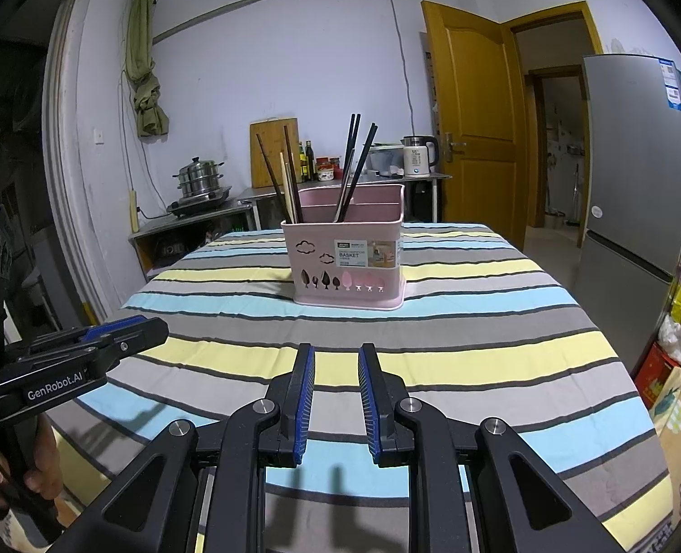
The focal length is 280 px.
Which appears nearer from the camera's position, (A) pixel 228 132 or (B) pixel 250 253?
(B) pixel 250 253

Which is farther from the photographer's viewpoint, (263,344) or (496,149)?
(496,149)

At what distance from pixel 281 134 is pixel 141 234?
1.028 m

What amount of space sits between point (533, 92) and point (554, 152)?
2.891 ft

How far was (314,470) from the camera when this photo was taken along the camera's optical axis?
0.161 m

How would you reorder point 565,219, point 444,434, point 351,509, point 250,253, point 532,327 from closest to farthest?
point 444,434, point 351,509, point 532,327, point 250,253, point 565,219

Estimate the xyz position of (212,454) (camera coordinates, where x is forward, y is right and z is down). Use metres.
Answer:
(0.061, -0.036, 0.050)

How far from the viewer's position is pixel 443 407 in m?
0.197

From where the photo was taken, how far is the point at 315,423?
0.656 ft

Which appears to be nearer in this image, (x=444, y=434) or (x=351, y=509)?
(x=444, y=434)

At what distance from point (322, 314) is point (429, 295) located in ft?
0.461

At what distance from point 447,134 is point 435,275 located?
1451 mm

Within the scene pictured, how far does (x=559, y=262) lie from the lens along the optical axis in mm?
1933

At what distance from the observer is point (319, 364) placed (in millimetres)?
263

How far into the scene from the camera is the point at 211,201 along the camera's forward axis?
4.257ft

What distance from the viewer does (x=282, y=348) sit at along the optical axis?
0.939ft

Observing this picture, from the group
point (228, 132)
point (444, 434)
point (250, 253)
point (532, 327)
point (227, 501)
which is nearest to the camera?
point (227, 501)

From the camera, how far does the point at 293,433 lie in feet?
0.225

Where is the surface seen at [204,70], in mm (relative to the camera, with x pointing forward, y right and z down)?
(1305, -888, -1376)

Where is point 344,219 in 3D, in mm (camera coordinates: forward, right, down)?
(348, 6, -73)

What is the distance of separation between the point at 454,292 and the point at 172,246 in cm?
156.5

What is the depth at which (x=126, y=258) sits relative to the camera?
1.167 metres

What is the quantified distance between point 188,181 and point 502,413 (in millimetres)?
1625
